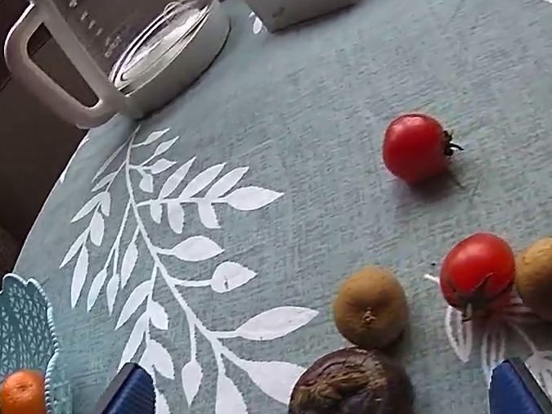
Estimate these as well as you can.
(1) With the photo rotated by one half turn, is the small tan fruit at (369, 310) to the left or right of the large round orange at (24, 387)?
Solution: left
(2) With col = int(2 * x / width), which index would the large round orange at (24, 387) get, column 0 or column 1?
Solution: column 0
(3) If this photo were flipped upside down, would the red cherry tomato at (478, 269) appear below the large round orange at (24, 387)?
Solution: yes
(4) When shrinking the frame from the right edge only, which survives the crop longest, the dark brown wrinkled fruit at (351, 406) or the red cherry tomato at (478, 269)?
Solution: the dark brown wrinkled fruit
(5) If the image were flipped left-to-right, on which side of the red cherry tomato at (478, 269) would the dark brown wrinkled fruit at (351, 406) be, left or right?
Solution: right
